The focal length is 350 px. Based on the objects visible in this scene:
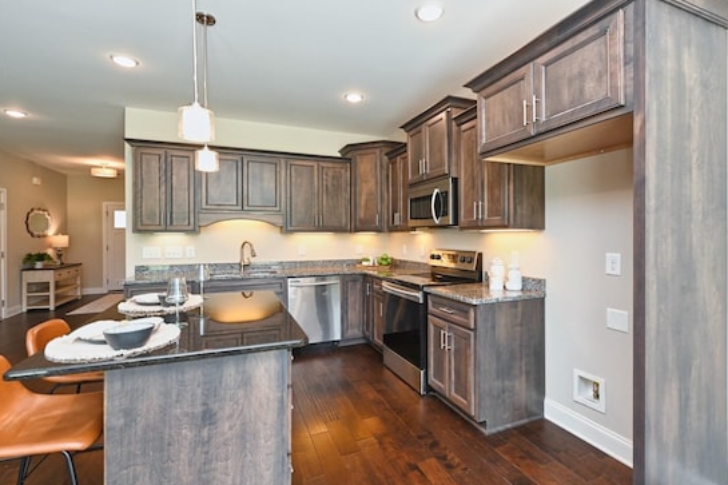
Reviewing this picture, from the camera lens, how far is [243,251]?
4237 mm

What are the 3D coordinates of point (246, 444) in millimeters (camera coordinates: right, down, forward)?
(-470, 807, 1436)

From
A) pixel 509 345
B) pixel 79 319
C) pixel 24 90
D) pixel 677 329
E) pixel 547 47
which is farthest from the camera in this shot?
pixel 79 319

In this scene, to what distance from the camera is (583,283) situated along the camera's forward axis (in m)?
2.30

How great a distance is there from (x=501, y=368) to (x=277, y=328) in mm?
1655

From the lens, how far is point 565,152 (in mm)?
2143

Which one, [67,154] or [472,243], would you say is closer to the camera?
[472,243]

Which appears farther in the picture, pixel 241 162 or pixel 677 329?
pixel 241 162

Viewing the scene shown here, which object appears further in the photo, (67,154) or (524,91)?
(67,154)

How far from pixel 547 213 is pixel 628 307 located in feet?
2.69

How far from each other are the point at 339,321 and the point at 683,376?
3133mm

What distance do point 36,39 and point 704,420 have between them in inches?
173

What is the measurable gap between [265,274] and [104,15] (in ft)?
8.27

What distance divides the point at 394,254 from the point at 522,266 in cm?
218

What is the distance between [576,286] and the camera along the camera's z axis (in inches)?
92.4

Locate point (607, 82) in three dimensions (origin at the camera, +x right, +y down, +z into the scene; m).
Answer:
(1.00, -0.66, 1.40)

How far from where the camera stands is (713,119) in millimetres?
1501

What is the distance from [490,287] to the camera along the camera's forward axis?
2.74 m

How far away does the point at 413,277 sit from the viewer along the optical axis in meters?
3.53

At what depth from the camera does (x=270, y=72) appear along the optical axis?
288 centimetres

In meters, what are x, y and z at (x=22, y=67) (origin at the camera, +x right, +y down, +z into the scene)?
(-2.74, -1.41, 2.83)

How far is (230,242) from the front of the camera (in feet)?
13.9

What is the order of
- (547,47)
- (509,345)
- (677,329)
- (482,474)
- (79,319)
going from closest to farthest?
(677,329)
(547,47)
(482,474)
(509,345)
(79,319)
